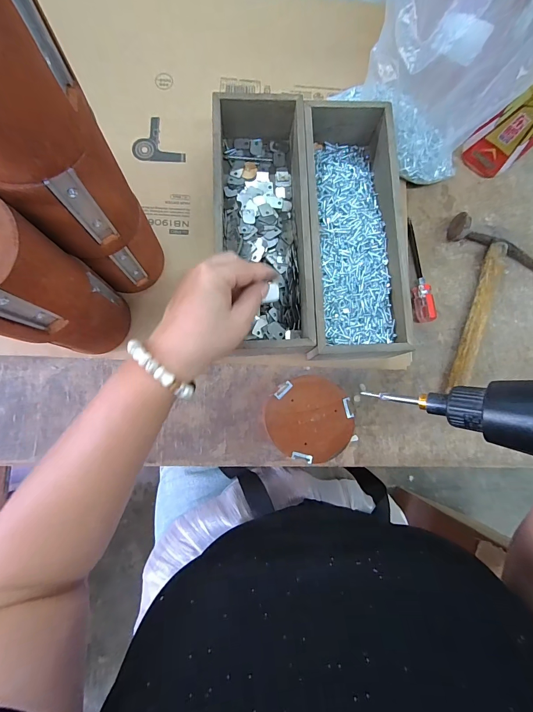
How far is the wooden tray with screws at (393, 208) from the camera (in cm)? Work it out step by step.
Opposite edges: (357, 103), (360, 369)
Real size parallel to the image plane: about 30.9 cm
Size in pixels = sqrt((360 - 357)^2 + (369 - 103)^2) = 266 px
Focal length: about 330 px
Distance = focal length * real size / size in pixels = 330 * 30.9 / 266 = 38.3 cm
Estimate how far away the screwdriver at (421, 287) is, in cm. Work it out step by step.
Opposite edges: (410, 219), (426, 323)
Real size parallel to the image plane: about 13.1 cm
Size in pixels = sqrt((426 - 410)^2 + (323 - 219)^2) = 105 px
Distance = focal length * real size / size in pixels = 330 * 13.1 / 105 = 41.2 cm
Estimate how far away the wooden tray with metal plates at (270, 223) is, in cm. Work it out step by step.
Opposite edges: (256, 94), (268, 353)
Real size parallel to the image plane: about 29.7 cm
Size in pixels = sqrt((268 - 256)^2 + (353 - 94)^2) = 259 px
Distance = focal length * real size / size in pixels = 330 * 29.7 / 259 = 37.8 cm
